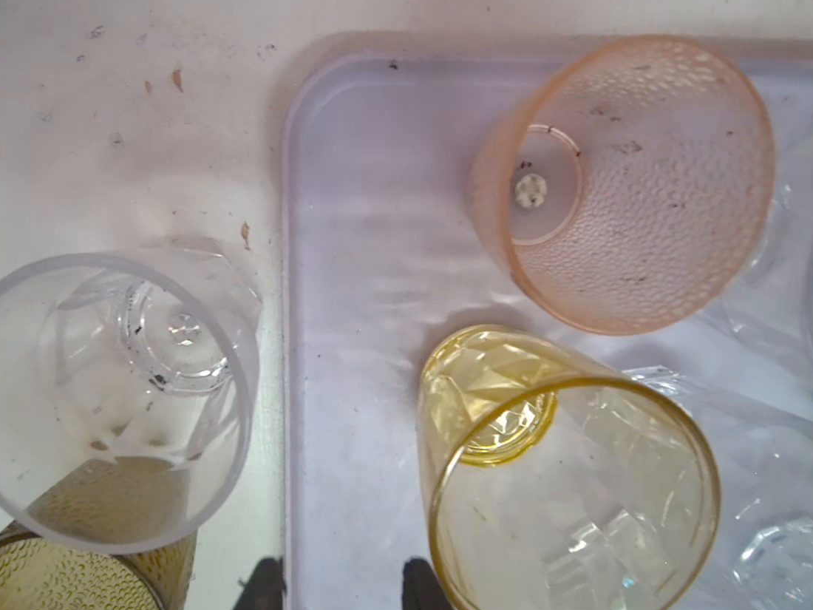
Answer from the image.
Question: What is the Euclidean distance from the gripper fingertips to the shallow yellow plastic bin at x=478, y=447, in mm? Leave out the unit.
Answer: not found

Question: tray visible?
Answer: yes

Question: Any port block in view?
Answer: no

